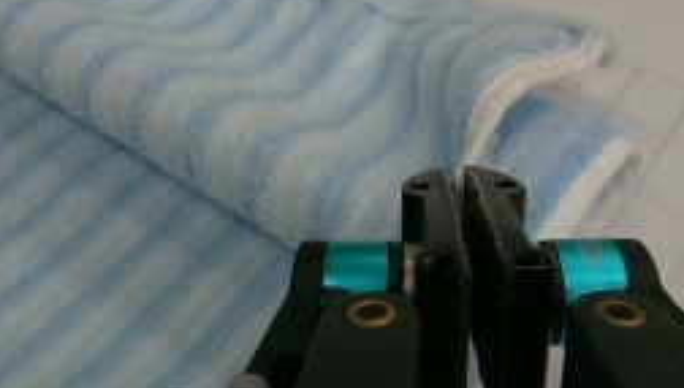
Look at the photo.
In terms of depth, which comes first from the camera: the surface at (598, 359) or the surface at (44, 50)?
The surface at (598, 359).
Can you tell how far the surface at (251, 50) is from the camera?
208 millimetres.
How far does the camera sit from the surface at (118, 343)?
154 millimetres.
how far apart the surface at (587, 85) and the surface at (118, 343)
157 millimetres.
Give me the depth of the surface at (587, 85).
185 millimetres.
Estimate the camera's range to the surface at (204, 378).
140 millimetres.
